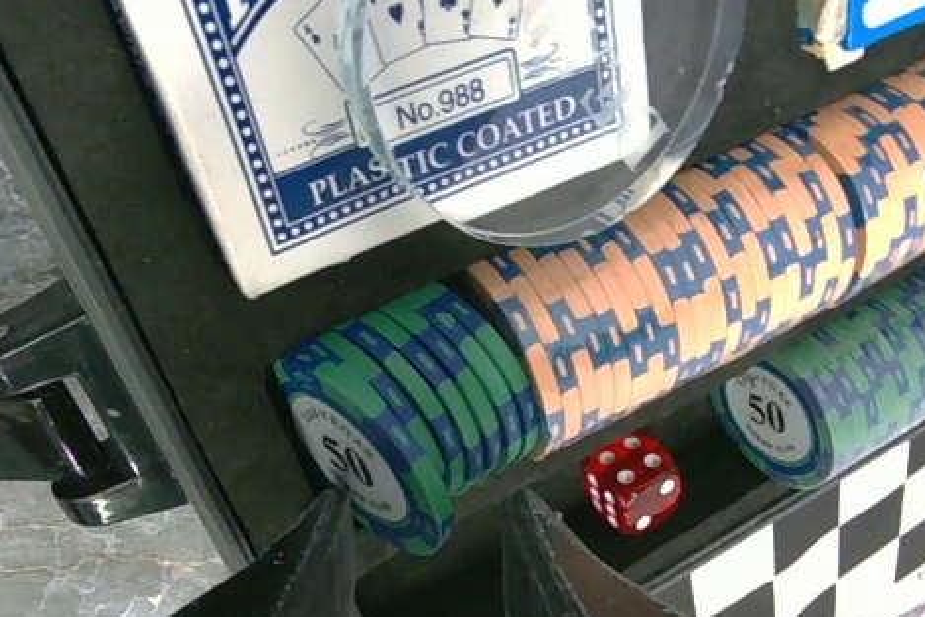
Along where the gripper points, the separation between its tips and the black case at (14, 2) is 1.3 centimetres.
